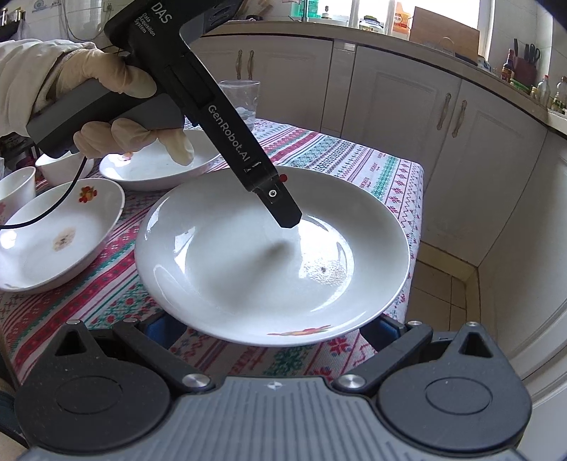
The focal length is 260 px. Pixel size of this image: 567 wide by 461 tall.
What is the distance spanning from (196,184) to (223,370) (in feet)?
0.432

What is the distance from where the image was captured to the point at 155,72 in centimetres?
11.1

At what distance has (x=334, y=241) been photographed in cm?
17.9

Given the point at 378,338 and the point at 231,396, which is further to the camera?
the point at 378,338

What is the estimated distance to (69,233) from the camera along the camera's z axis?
8.68 inches

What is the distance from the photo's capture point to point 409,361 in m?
0.068

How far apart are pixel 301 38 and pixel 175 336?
103.4 centimetres

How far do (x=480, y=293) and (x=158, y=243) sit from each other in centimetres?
108.5

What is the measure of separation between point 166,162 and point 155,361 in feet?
1.163

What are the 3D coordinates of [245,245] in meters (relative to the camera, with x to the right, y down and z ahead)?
(-0.021, 0.001, 0.177)

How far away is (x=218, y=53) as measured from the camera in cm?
92.9

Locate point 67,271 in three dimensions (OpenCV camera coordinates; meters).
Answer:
(-0.158, 0.020, 0.154)

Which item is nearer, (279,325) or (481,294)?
(279,325)

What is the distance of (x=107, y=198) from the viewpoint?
9.73 inches

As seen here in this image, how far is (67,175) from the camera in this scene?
0.284 meters

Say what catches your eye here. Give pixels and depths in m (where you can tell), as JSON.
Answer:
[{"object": "plain white plate", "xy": [160, 167], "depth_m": 0.343}, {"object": "clear glass", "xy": [241, 99]}]

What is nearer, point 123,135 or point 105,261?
point 123,135

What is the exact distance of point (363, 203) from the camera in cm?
18.4
